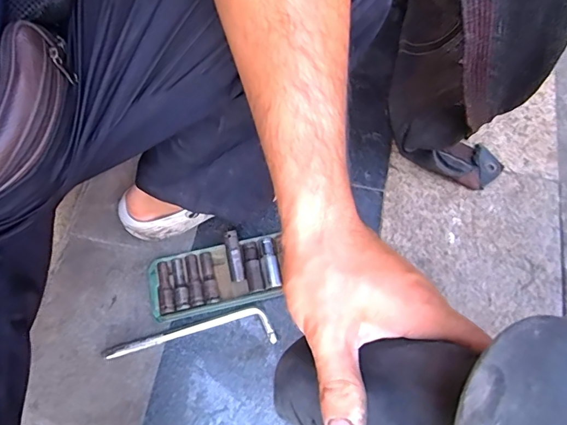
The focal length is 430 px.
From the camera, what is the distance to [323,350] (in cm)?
23.3

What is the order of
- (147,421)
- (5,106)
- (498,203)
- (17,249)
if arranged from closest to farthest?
(5,106), (17,249), (147,421), (498,203)

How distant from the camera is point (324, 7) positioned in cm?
25.6

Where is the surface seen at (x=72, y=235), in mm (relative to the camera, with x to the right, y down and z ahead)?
(-344, 37, 700)

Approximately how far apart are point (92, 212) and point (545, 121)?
836 mm

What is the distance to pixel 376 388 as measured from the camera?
22.9 centimetres

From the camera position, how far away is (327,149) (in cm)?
25.4

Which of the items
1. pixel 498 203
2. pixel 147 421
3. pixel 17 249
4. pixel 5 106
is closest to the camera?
pixel 5 106

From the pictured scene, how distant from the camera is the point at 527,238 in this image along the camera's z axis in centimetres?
72.6

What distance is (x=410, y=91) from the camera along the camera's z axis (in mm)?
802

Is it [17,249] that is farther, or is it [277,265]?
[277,265]

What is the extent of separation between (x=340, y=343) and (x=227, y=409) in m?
0.46

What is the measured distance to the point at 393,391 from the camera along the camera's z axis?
0.22m

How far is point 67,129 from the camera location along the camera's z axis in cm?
38.2

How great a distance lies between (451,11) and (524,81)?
40.3cm

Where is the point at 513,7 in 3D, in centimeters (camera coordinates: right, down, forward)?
(22.0, -19.6, 41.0)

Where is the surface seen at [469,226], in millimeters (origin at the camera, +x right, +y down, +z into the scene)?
(316, 25, 729)

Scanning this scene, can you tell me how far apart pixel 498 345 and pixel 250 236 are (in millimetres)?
549

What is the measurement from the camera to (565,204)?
2.455 ft

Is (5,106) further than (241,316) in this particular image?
No

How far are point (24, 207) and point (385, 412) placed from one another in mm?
346

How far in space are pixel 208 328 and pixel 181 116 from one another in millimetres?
359

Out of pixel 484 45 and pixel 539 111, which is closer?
pixel 484 45
